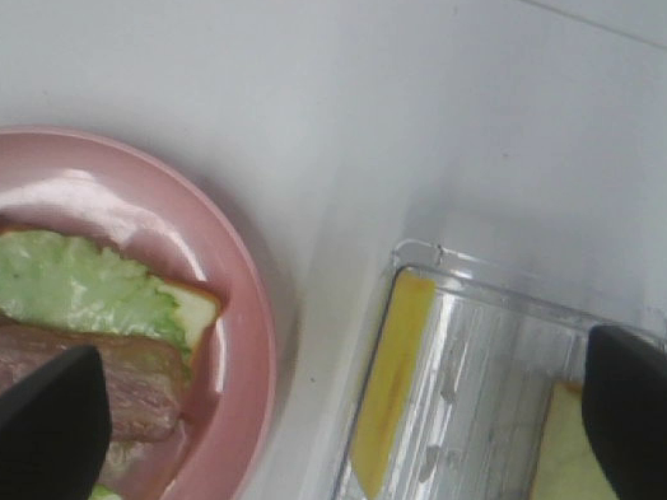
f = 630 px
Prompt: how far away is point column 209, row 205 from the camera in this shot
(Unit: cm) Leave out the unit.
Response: 27.6

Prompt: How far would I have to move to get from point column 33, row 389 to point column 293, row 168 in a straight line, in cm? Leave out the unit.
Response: 22.8

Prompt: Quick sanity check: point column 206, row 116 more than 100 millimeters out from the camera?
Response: Yes

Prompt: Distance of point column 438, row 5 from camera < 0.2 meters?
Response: No

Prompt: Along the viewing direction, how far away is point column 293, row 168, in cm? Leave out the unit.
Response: 31.7

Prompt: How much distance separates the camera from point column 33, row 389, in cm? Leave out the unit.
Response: 9.9

